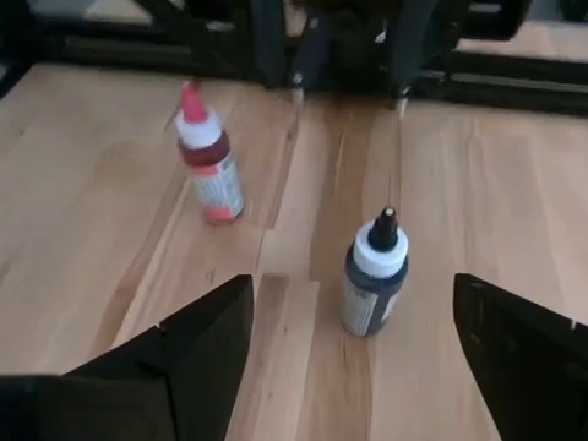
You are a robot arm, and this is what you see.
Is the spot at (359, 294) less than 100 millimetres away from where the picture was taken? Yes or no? No
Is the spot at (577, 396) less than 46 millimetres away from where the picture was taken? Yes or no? No
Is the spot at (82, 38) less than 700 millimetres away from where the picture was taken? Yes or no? Yes
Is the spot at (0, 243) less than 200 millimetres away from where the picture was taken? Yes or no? No
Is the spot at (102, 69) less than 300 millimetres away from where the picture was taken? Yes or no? No
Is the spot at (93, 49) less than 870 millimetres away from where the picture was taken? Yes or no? Yes
